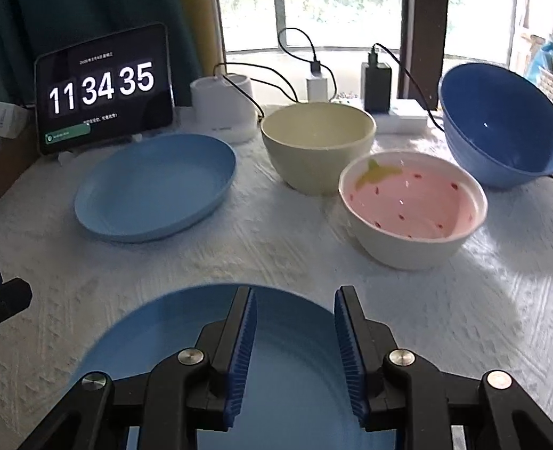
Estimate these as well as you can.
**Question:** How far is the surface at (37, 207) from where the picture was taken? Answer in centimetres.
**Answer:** 35.7 cm

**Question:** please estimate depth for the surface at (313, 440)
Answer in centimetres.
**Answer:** 15.8 cm

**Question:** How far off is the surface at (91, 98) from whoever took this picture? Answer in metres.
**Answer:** 0.429 m

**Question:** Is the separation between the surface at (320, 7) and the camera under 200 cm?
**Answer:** Yes

